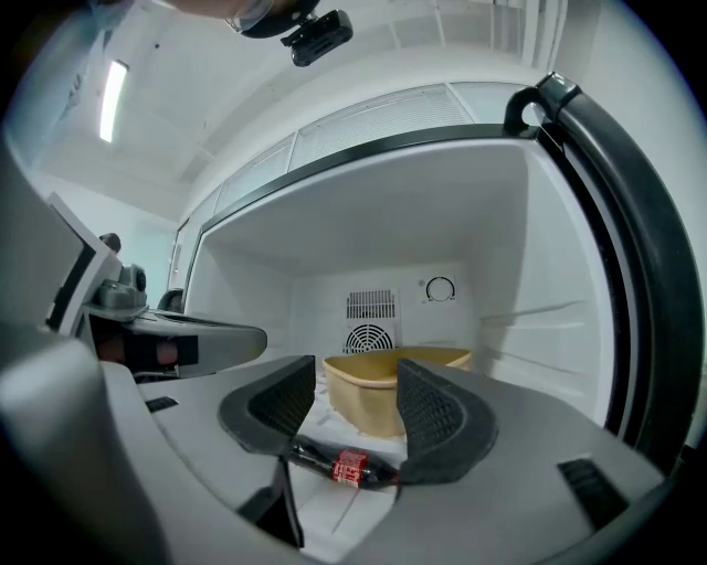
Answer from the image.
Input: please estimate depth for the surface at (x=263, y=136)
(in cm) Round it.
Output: about 127 cm
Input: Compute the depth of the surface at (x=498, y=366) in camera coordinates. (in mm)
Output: about 147 mm
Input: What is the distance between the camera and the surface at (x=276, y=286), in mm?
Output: about 314 mm
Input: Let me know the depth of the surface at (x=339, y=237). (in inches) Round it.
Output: about 8 in
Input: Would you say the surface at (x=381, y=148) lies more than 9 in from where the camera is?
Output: no
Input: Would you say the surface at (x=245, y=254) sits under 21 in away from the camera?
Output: yes
